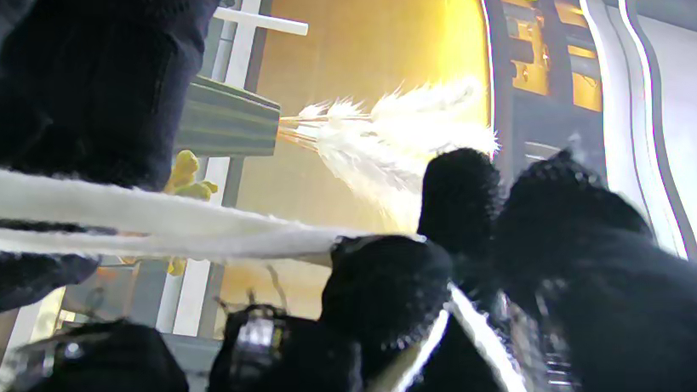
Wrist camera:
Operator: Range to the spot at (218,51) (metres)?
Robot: ~0.646 metres
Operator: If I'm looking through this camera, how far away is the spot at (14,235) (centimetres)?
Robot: ~10.3 centimetres
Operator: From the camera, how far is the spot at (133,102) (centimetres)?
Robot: ~12.7 centimetres
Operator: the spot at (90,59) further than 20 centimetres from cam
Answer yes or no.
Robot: No
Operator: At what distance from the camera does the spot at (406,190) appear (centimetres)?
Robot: ~63.3 centimetres
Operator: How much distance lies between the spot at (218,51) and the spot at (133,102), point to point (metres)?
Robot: ~0.559 metres
